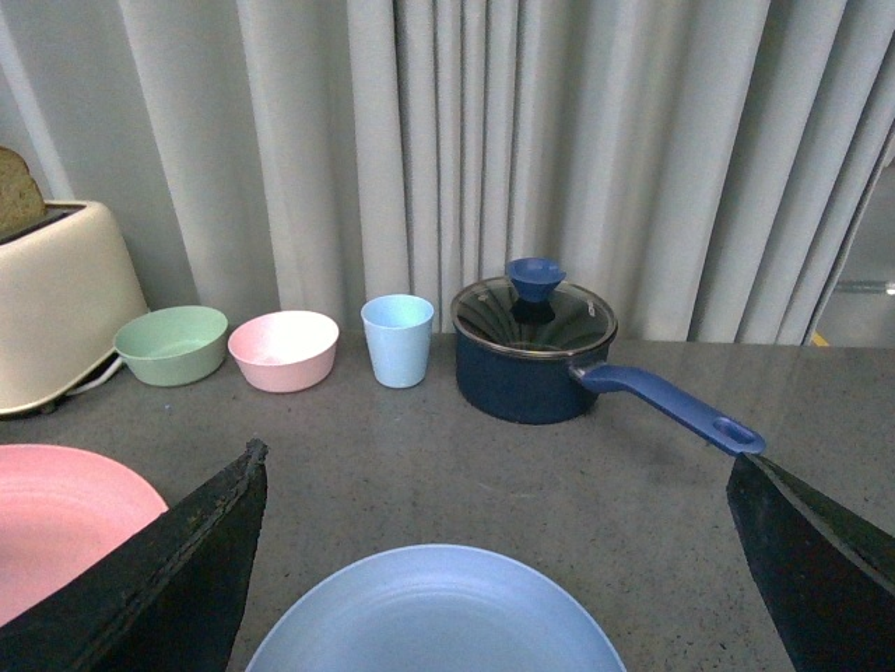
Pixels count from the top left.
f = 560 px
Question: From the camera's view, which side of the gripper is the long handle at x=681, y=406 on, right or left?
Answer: Right.

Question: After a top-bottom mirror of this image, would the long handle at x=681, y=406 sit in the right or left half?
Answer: Right.

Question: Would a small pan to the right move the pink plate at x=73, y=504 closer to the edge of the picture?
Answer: Yes.

